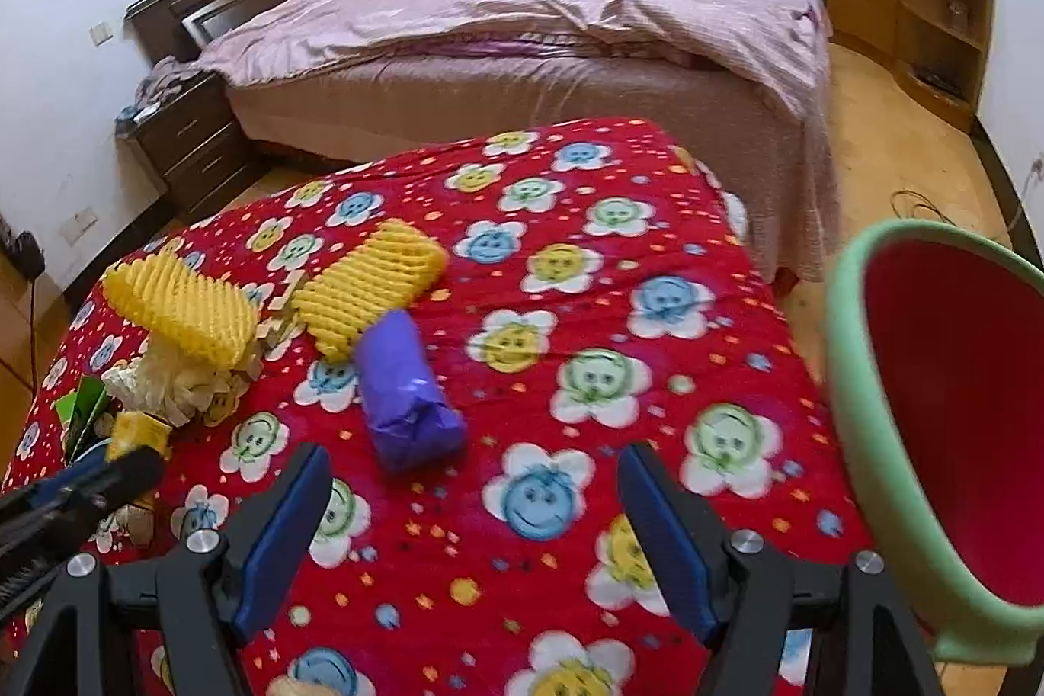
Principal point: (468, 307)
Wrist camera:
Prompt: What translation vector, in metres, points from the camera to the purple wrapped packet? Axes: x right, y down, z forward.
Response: (-0.025, 0.025, 0.171)

